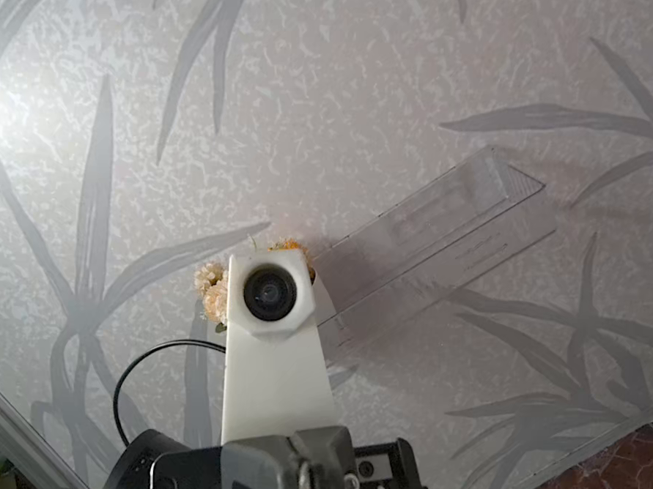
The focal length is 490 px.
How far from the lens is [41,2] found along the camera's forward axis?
545 millimetres

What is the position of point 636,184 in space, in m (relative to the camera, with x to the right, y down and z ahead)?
(0.386, -0.068, 0.643)

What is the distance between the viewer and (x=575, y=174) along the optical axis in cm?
63.5

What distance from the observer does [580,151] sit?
2.063 feet

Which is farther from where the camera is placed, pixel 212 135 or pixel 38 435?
pixel 38 435

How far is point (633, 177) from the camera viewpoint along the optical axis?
0.64 meters

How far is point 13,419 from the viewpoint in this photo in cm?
66.0

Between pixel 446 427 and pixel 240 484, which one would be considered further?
pixel 446 427

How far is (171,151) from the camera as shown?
0.59m

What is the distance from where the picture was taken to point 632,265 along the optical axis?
67.0cm

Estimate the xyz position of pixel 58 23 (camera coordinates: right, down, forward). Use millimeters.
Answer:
(-299, -228, 551)

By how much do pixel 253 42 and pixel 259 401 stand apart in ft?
1.53

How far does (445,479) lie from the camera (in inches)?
29.04

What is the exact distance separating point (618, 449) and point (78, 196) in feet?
2.45

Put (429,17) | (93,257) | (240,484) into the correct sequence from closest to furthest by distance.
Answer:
(240,484) < (429,17) < (93,257)

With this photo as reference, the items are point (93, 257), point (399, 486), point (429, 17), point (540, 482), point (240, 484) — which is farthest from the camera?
point (540, 482)

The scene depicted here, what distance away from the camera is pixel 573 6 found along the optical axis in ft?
1.92

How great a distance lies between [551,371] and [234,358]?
2.058 ft

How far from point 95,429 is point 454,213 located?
0.57 metres

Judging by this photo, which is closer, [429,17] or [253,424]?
[253,424]

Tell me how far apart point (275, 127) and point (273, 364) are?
1.427 feet

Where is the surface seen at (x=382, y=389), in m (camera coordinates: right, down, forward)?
(0.077, 0.193, 0.694)

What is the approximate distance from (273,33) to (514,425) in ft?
1.95
